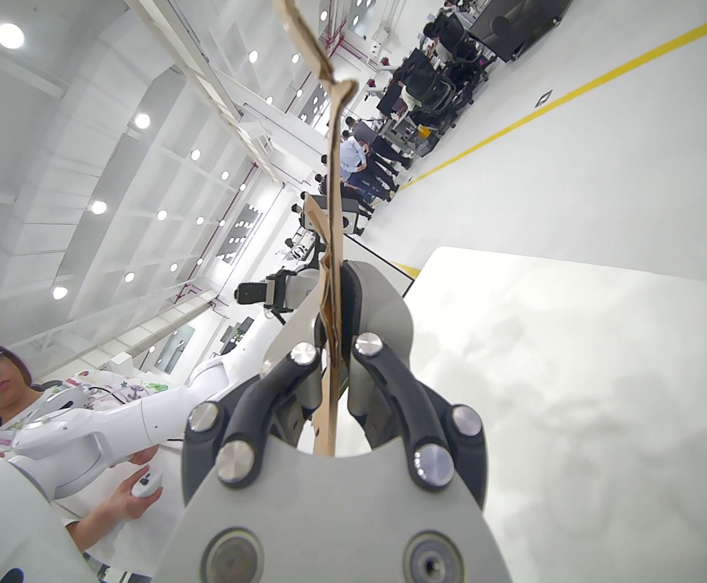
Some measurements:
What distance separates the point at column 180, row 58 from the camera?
Maybe 143.2in.
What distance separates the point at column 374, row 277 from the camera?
Maybe 4.3in.
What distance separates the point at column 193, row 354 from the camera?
Maybe 242.2in.
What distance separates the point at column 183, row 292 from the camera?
Maybe 257.3in.
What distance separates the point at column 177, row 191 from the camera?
Maybe 203.8in.
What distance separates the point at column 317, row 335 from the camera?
Maybe 3.8in.
